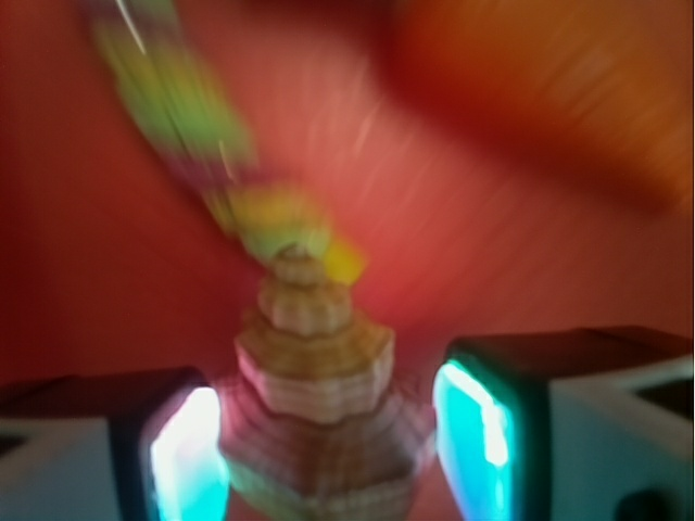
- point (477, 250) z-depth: 3.8 inches
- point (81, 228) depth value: 3.4 inches
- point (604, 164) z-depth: 3.4 inches
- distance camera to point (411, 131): 3.5 inches
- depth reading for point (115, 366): 3.7 inches
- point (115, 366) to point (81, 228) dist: 1.5 inches
